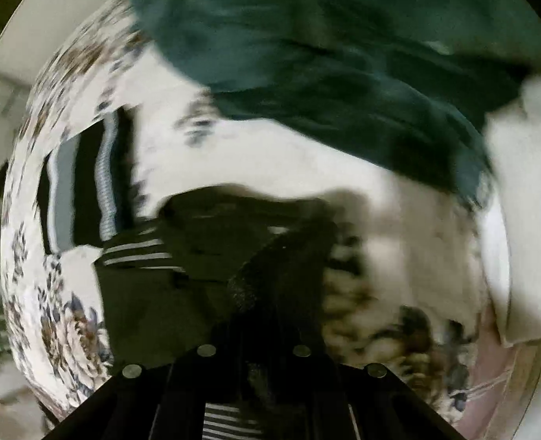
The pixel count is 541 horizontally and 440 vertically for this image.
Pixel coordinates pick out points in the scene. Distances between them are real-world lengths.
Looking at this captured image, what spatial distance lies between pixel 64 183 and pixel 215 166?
13.32 inches

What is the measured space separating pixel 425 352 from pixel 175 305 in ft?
1.107

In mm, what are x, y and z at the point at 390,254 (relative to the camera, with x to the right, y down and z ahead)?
(145, 38, 265)

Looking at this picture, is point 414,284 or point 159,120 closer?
point 414,284

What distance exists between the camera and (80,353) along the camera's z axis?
0.362 meters

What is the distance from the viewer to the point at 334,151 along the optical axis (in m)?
0.292

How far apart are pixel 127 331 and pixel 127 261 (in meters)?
0.108

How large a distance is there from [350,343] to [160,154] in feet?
1.269

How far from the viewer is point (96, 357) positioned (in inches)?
13.70

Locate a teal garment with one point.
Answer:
(333, 63)

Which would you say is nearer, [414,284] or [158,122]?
[414,284]

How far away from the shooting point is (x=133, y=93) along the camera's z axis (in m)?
0.396

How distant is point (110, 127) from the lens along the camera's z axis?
0.356 meters

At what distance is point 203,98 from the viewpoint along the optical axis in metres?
0.349

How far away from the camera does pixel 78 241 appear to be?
34.8cm

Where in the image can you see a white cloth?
(530,209)

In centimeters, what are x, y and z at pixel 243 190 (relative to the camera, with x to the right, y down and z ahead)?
(-3.5, -3.8, 31.2)

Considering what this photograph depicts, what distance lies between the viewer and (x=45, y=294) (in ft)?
1.333
